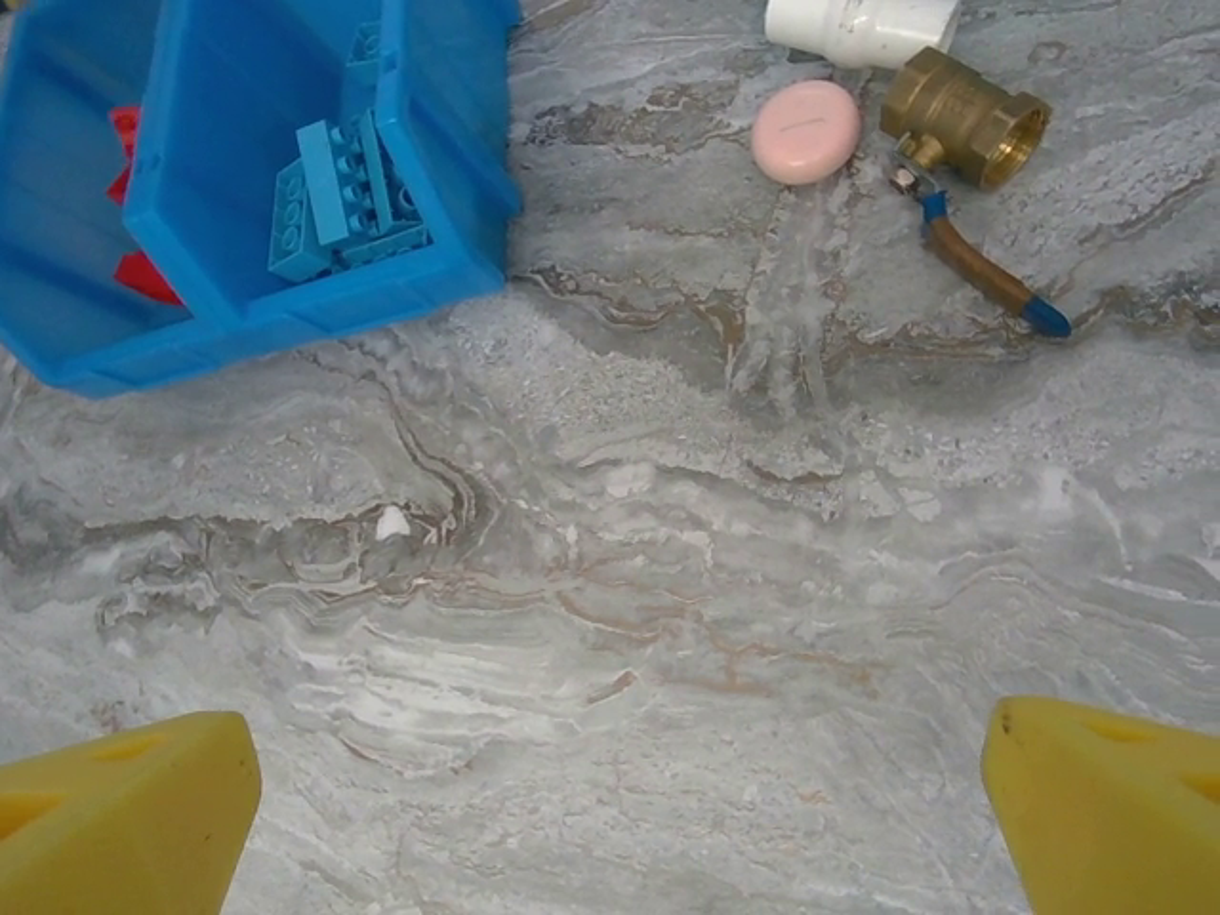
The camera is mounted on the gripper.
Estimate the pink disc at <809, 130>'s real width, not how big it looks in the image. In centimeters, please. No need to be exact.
Just about 5 centimeters.
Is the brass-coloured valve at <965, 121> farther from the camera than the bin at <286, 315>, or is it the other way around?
That's the bin.
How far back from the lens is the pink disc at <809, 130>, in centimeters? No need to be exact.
The pink disc at <809, 130> sits about 33 centimeters away.
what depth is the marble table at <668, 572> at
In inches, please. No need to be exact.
It's roughly 13 inches from the lens.
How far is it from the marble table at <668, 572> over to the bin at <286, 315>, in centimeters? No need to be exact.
About 24 centimeters.
